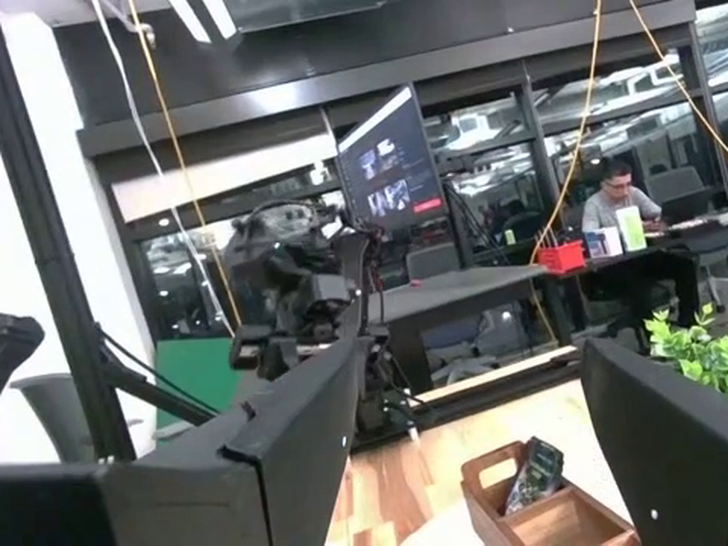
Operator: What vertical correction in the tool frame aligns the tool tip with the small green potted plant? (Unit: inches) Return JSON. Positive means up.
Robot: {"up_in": -5.2}
